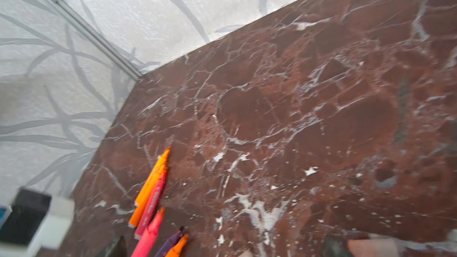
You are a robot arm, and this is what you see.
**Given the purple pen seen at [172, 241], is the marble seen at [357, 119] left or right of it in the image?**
right

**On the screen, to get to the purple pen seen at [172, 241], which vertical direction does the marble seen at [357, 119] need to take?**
down

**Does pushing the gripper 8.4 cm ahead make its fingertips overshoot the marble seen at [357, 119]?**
No

